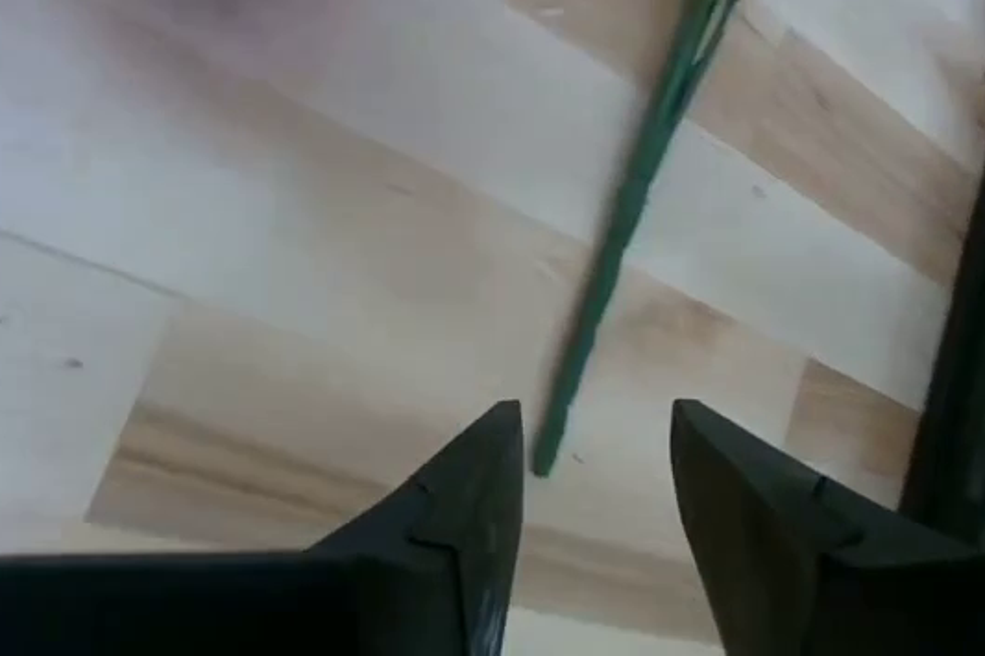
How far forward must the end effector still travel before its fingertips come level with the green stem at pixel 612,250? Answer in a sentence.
The green stem at pixel 612,250 lies ahead of the gripper tips, along the gripper axis, by 5.2 cm.
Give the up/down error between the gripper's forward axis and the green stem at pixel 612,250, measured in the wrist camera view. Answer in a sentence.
Seen from the wrist camera, the green stem at pixel 612,250 sits off the gripper axis vertically, at 2.1 cm up.
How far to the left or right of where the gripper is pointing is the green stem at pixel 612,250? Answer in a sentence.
Relative to the jaws, the side-to-side position of the green stem at pixel 612,250 is 0.7 cm to the right.
